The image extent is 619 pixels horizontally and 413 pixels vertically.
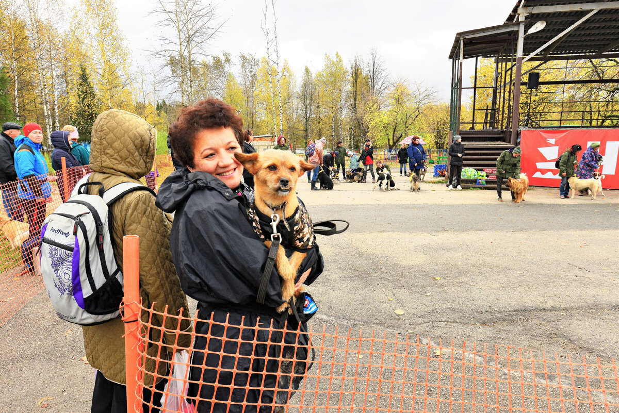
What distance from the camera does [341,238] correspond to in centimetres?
745

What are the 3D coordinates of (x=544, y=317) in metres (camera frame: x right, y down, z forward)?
(2.71, 1.28, 4.04)

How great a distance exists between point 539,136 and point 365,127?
28872mm

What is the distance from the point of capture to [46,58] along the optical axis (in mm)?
24297

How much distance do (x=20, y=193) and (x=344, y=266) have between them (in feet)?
17.2

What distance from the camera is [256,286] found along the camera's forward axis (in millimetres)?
1372

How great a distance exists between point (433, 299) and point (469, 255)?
2.11m

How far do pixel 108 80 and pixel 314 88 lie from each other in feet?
103

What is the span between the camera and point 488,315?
4.09m

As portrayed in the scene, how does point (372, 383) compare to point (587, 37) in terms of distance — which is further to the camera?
point (587, 37)

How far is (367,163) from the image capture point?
18.5 metres

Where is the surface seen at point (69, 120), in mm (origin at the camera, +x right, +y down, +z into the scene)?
(-21064, -7528, 30875)

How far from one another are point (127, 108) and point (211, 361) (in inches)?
1467

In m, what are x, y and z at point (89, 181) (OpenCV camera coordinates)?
(-1.02, -0.12, 1.63)

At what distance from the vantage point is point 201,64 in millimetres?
22859

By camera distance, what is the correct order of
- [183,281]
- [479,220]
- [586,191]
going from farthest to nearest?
[586,191] > [479,220] > [183,281]

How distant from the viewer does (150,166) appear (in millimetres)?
1838

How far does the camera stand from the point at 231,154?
170cm

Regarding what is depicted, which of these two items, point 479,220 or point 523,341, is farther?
point 479,220

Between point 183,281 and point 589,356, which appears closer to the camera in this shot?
point 183,281

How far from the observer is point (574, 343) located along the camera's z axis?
3.50 m

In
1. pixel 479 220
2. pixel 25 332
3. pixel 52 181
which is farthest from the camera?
pixel 479 220

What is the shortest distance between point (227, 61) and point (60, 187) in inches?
1878
